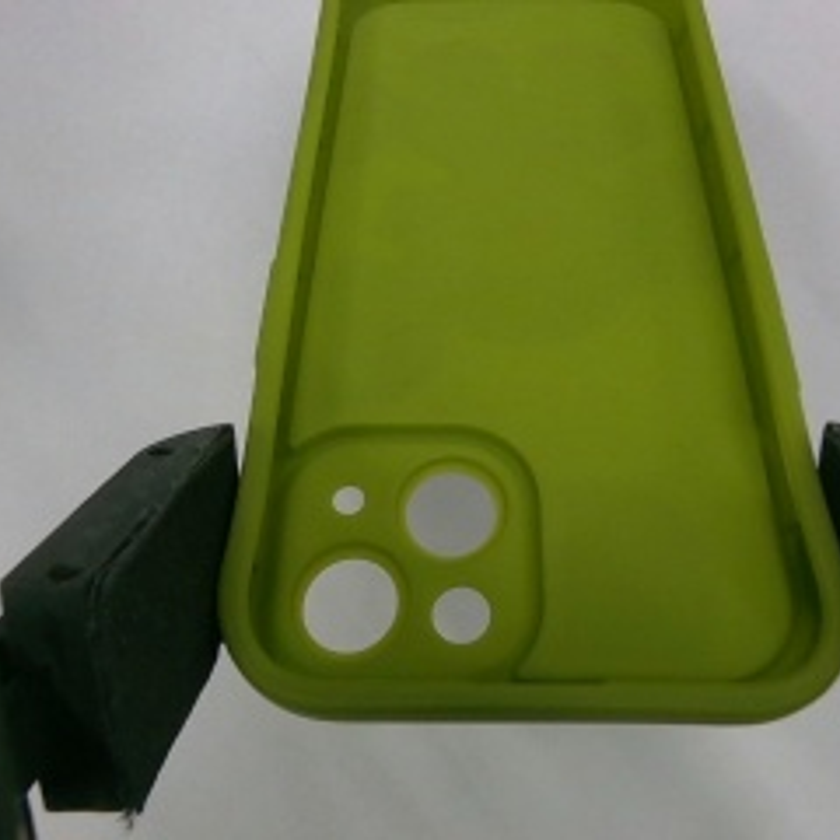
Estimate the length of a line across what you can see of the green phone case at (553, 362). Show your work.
Actual size ≈ 7.1 cm
Endpoints: (257, 362), (792, 362)
Size in the image = 792 − 257 = 535 px
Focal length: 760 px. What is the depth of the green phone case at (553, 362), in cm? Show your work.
Depth = focal length × actual size ÷ size in the image = 760 × 7.1 ÷ 535 = 10.1 cm
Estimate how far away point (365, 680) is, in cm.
8.1
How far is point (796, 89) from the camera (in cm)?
22.1
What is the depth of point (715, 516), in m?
0.10
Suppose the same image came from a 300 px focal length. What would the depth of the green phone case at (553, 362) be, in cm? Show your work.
Depth = focal length × actual size ÷ size in the image = 300 × 7.1 ÷ 535 = 4.0 cm
